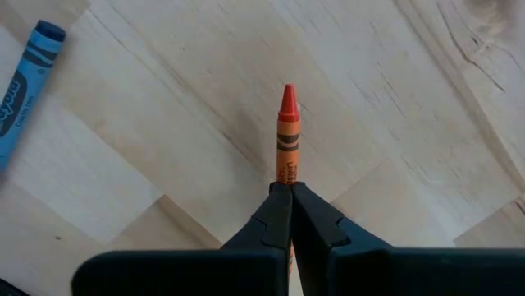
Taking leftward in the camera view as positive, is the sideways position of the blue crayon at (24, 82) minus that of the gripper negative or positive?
positive
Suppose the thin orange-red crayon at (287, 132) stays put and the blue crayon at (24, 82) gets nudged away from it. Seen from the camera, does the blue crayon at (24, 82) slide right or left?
left
